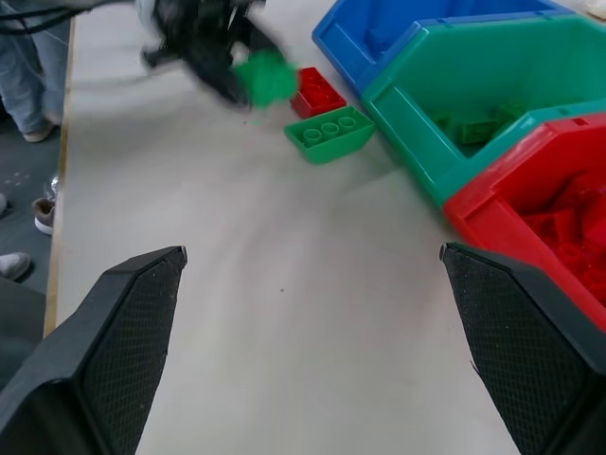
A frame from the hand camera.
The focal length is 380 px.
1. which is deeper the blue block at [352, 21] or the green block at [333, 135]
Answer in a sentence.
Out of the blue block at [352, 21] and the green block at [333, 135], the one further from the camera is the blue block.
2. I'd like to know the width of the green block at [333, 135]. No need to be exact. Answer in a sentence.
The width of the green block at [333, 135] is 3 cm.
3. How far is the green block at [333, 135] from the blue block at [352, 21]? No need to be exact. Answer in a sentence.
The green block at [333, 135] and the blue block at [352, 21] are 16 cm apart.
